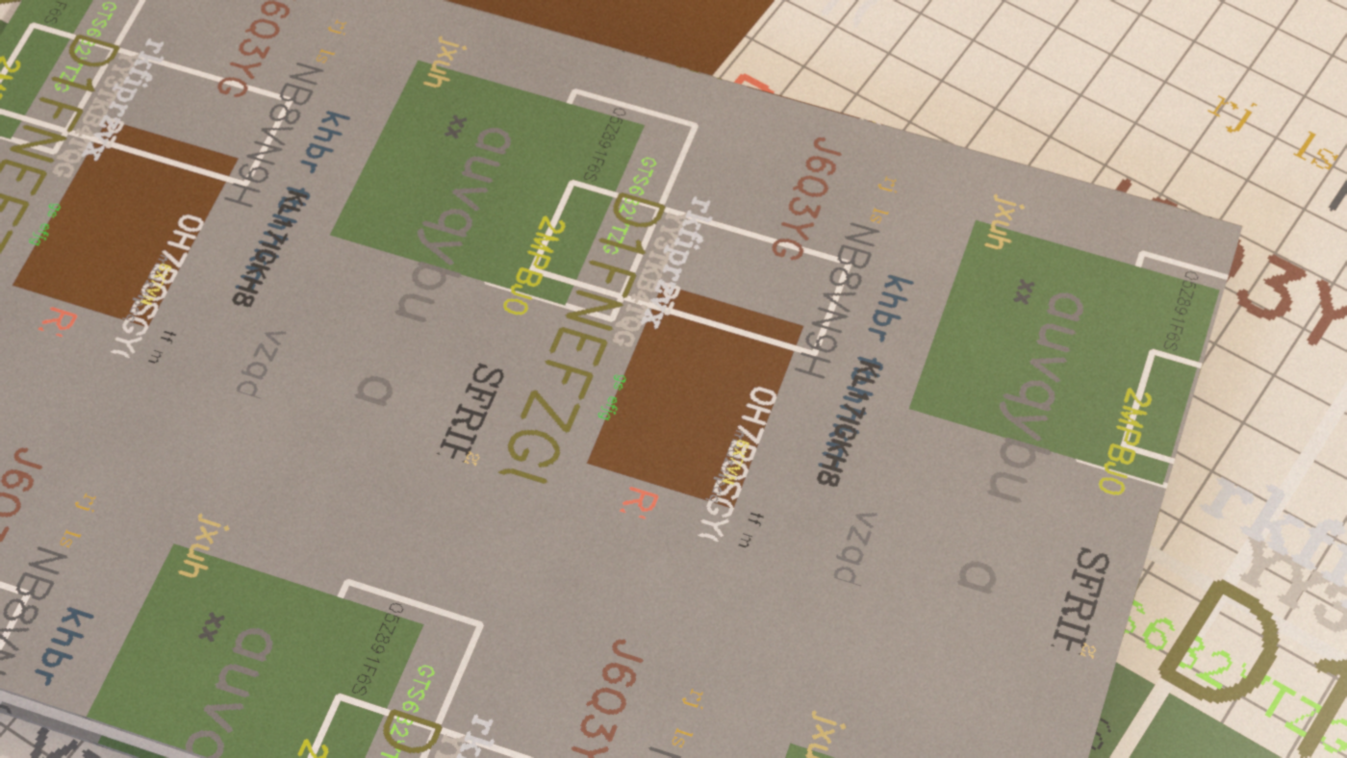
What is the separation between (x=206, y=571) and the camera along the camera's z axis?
419 millimetres

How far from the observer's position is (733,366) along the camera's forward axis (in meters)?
0.439

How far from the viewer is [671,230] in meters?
0.453

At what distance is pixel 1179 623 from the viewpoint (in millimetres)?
428

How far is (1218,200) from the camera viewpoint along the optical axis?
0.471m

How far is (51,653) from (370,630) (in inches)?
1.91

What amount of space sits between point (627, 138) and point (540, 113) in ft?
0.053

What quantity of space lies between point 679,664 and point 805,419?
48mm

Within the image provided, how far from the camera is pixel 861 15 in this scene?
0.491 meters

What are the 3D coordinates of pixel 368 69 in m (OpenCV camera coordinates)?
(-0.053, -0.054, 0.470)

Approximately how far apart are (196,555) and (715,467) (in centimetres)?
8.3

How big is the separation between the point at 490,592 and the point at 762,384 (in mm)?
57

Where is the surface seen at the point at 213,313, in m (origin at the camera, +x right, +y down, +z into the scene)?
(-0.076, -0.011, 0.444)

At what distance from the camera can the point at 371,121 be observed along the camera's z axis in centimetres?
46.4

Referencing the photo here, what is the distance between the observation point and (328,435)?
0.432 metres

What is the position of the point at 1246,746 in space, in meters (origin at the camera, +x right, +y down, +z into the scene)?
(0.089, 0.057, 0.417)

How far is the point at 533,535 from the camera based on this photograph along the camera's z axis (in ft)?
1.387

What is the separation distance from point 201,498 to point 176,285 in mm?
41
